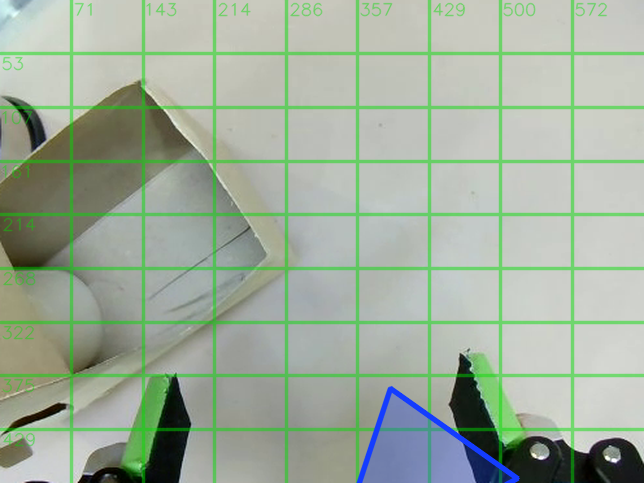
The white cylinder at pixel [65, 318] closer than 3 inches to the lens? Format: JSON {"value": false}
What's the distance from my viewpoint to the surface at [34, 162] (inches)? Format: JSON {"value_in": 6.5}
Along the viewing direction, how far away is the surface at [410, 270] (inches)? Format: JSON {"value_in": 9.3}
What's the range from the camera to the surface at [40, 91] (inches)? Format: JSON {"value_in": 10.5}
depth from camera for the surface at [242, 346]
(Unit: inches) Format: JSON {"value_in": 9.5}
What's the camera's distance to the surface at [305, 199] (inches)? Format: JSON {"value_in": 9.6}
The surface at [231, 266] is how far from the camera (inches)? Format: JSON {"value_in": 9.6}
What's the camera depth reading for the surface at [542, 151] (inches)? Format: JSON {"value_in": 9.3}
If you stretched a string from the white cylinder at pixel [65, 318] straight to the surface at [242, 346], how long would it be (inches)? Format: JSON {"value_in": 3.7}
